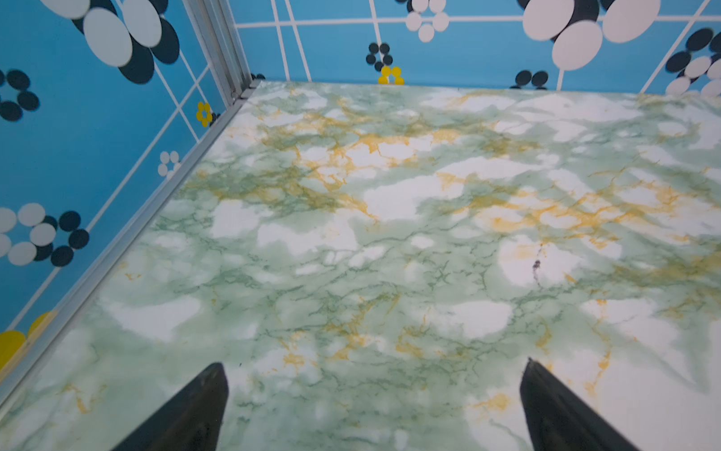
What's farther from the viewpoint: the surface at column 386, row 381 or the bare table at column 388, row 234?
=> bare table at column 388, row 234
Is the surface at column 651, row 15 at a shallower depth than the surface at column 683, row 315? (yes/no)
=> No
Depth to the surface at column 166, row 184, please. (Unit: centimeters) Number only.
=> 37.2
please estimate depth for the surface at column 711, row 13
(Unit: centimeters) Number only.
=> 31.1
Find the distance between the surface at column 654, row 426 and the camera. (Unit: centimeters) Number only.
=> 15.9
Estimate how far from the lens the surface at column 577, row 362 is. (Unit: centimeters) Number only.
=> 17.9
